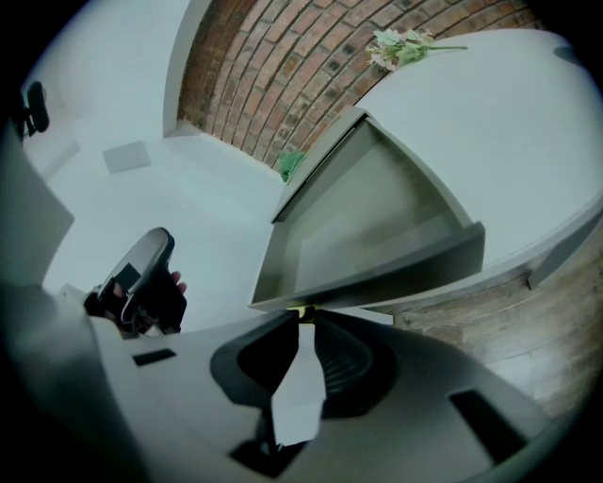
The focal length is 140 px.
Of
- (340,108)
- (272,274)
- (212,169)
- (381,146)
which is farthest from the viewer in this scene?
(212,169)

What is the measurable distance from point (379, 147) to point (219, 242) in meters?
0.617

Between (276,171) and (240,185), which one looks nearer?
(240,185)

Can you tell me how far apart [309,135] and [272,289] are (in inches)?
22.93

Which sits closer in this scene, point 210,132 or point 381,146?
point 381,146

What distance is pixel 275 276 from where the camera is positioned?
0.214 metres

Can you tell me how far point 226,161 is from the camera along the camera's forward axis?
54.0cm

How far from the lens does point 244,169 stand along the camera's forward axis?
0.578 m

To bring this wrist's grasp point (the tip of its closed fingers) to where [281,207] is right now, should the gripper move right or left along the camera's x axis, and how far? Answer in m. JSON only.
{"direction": "left", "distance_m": 0.037}

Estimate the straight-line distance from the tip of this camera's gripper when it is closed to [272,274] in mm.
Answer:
117

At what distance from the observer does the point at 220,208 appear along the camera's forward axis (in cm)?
59.3

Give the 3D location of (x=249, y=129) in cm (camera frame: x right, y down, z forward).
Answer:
(-25.0, -47.9, 50.4)

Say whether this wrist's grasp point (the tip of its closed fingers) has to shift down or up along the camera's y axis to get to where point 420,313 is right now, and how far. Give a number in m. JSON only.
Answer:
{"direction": "down", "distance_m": 0.336}

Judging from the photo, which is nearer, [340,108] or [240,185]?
[340,108]

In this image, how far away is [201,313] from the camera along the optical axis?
404mm

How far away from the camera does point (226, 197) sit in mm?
579

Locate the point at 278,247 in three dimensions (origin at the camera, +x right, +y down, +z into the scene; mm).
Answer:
(-49, 14, 246)

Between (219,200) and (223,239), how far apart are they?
0.641 ft

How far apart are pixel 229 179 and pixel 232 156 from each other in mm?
153

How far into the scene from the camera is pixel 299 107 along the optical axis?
415 millimetres

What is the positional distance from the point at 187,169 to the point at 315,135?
1.849 feet

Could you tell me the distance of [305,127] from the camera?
478 millimetres

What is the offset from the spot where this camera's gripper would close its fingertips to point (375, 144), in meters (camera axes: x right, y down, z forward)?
(0.089, -0.166, 0.034)

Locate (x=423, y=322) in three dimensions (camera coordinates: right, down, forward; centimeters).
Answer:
(60.4, 42.6, 54.9)

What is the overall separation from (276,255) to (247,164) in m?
0.569

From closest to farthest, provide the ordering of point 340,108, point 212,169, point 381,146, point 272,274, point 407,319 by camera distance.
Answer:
point 381,146 < point 272,274 < point 340,108 < point 212,169 < point 407,319

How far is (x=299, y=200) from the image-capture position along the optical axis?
0.716 ft
